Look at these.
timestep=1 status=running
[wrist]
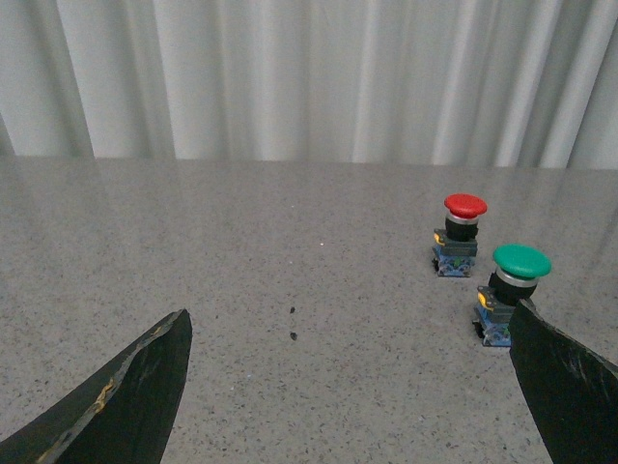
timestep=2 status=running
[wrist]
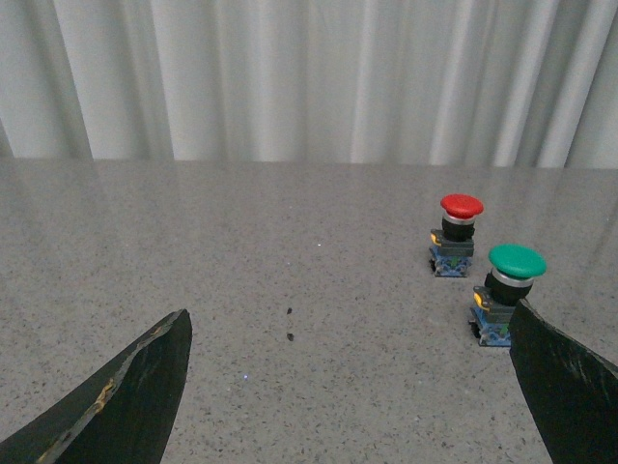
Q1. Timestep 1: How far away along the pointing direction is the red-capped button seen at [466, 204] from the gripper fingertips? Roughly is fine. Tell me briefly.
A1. 243 mm in the pointing direction.

